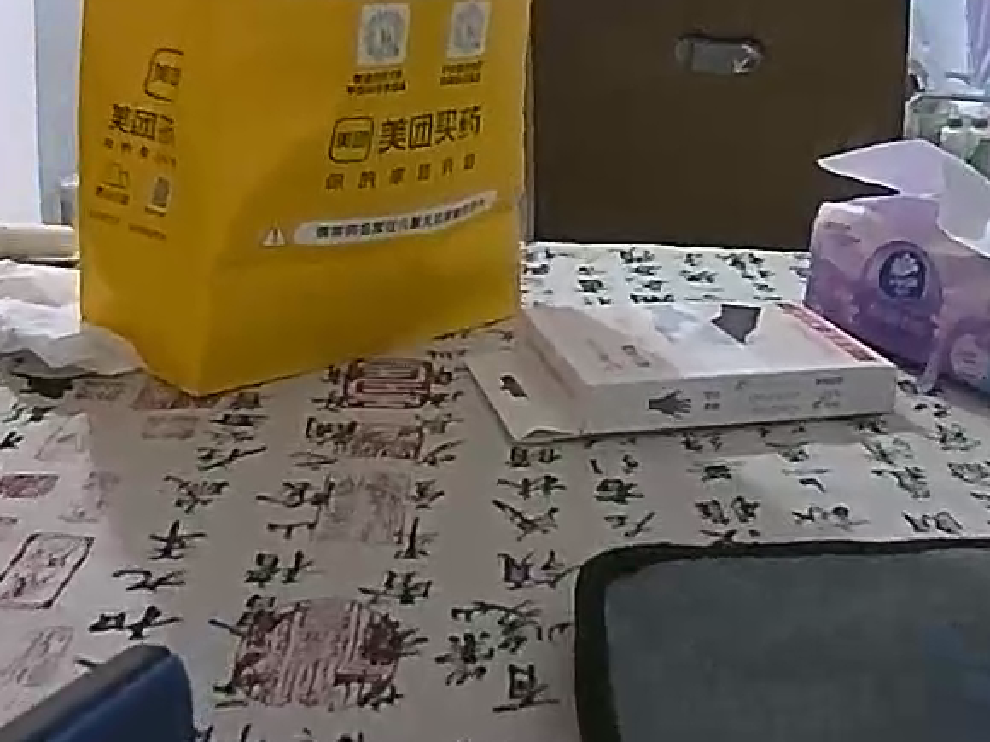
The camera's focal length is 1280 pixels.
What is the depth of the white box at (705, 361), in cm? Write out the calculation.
True size: about 15.6 cm
Edge pixels: (476, 378), (869, 349)
Size in the image = sqrt((869 - 476)^2 + (378 - 349)^2) = 394 px
Depth = focal length * true size / size in the image = 1280 * 15.6 / 394 = 50.7 cm
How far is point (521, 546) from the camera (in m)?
0.38
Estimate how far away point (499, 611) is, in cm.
34.3
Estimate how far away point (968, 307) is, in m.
0.51
